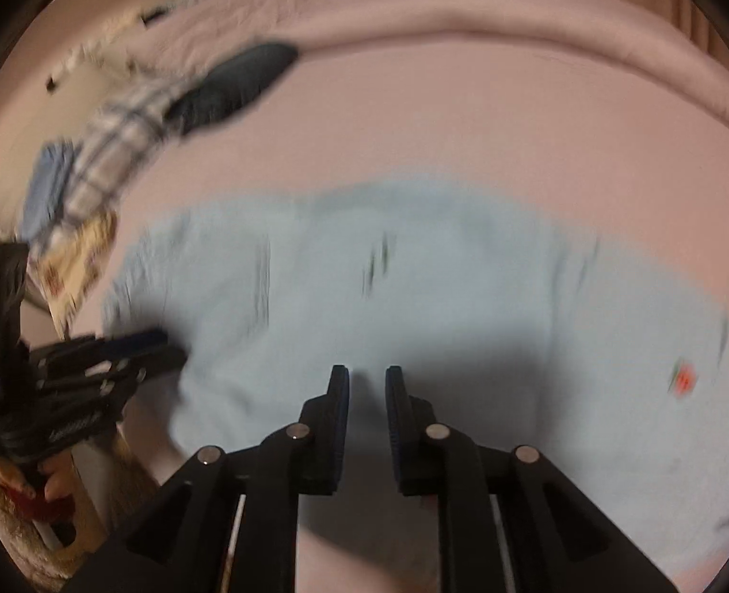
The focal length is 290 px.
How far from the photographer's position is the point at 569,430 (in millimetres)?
114

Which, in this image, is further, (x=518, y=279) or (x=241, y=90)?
(x=241, y=90)

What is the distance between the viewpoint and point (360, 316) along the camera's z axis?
0.547ft

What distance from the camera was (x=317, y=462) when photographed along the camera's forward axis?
6.9 centimetres

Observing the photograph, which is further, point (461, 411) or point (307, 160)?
point (307, 160)

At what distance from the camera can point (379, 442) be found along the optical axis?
13.5cm

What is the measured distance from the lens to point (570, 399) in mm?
119

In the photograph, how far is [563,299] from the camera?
0.13 metres

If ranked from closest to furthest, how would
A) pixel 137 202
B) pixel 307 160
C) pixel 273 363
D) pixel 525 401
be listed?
1. pixel 525 401
2. pixel 273 363
3. pixel 307 160
4. pixel 137 202

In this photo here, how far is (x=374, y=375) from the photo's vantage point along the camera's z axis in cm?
15.4

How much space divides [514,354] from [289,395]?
0.13 m

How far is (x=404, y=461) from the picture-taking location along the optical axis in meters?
0.07

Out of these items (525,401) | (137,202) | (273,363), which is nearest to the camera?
(525,401)

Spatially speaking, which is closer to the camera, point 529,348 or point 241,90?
point 529,348

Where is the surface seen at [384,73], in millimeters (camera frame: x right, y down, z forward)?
(27, -320, 331)

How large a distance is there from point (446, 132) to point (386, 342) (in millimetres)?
198

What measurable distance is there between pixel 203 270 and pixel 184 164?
0.29 metres

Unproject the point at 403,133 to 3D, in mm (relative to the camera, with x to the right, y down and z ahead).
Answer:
(36, -153, 243)

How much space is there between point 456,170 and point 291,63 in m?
0.53

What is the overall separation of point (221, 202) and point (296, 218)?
0.332ft

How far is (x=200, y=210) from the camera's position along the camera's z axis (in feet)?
0.84

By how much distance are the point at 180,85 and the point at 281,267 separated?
2.210 ft

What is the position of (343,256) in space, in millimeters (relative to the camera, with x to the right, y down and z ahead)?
(-13, -25, 181)
